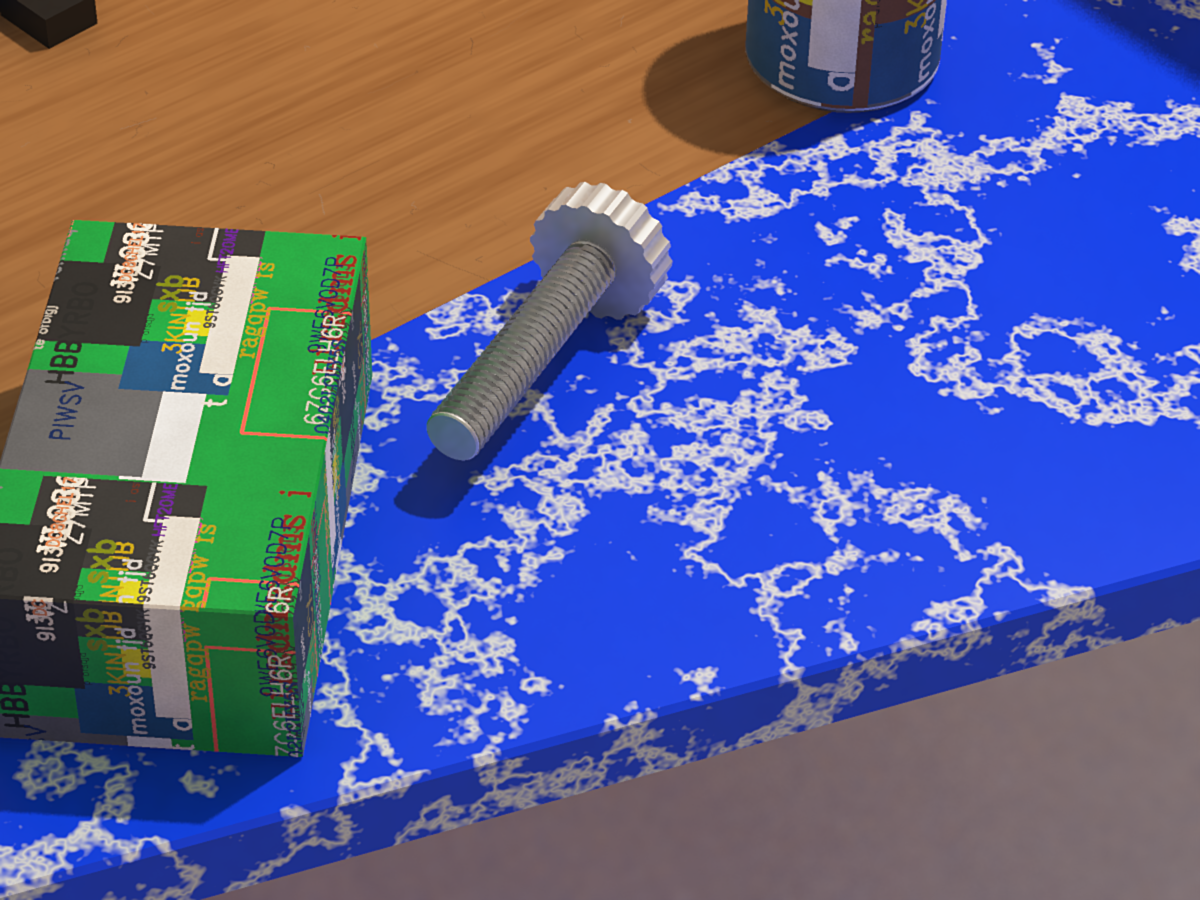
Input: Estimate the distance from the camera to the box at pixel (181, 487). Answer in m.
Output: about 0.981 meters
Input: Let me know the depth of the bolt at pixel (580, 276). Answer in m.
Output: about 1.103 meters
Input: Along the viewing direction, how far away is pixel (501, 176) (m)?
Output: about 1.191 meters
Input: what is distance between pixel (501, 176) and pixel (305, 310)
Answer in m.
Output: about 0.171 meters
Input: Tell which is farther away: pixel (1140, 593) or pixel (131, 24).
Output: pixel (131, 24)
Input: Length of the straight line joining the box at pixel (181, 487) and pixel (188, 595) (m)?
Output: about 0.045 meters
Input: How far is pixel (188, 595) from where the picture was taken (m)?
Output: about 0.948 meters
